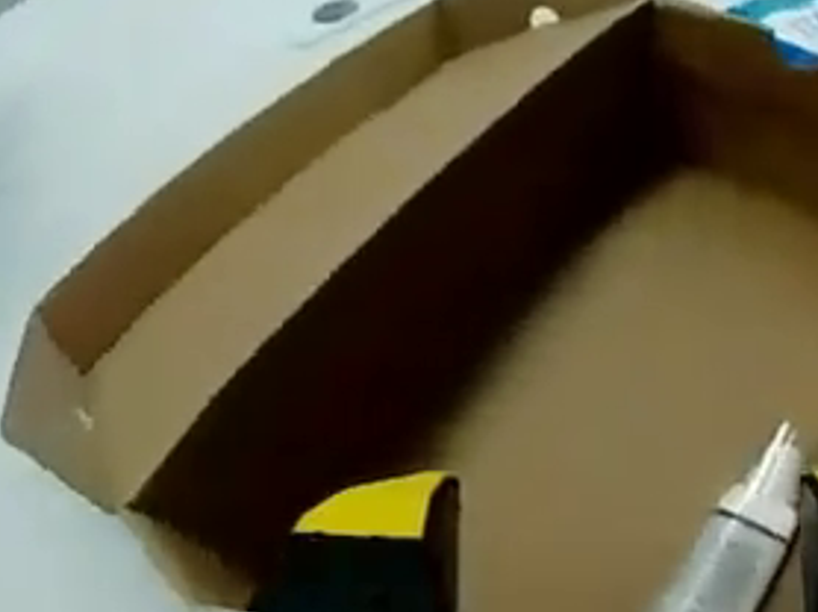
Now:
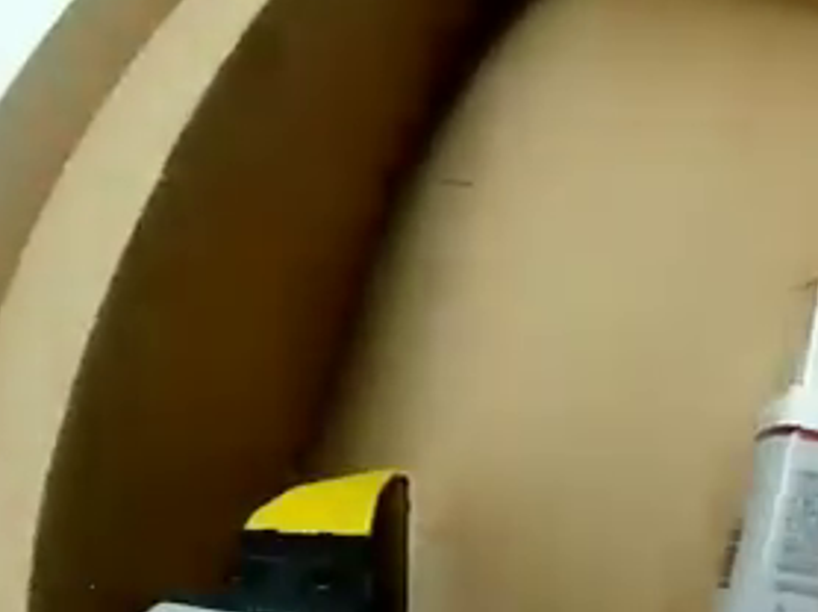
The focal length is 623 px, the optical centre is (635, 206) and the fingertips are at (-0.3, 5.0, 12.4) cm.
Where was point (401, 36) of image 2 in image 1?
[552, 197]
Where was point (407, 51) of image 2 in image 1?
[551, 207]
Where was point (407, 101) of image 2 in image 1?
[544, 244]
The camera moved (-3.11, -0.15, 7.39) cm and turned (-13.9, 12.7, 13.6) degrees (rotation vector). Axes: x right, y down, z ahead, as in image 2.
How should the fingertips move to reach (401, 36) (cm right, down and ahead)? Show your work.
Match in image 1: (552, 197)
Lens distortion: too large to triangulate
Estimated depth ≈ 16.5 cm
Right of the camera ≈ -6.7 cm
Down from the camera ≈ -4.9 cm
From the fingertips = (right, down, depth) - fingertips = (-6.7, -4.9, 16.5) - (-0.3, 5.0, 12.4) = (-6.4, -9.9, 4.1) cm
Would closing now pinch that exact spot? no
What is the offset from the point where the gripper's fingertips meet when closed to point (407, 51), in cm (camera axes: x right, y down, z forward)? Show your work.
Match in image 1: (551, 207)
Lens distortion: too large to triangulate
Estimated depth ≈ 17.0 cm
Right of the camera ≈ -6.7 cm
Down from the camera ≈ -4.5 cm
From the fingertips = (right, down, depth) - fingertips = (-6.7, -4.5, 17.0) - (-0.3, 5.0, 12.4) = (-6.4, -9.5, 4.6) cm
Would closing now pinch that exact spot? no
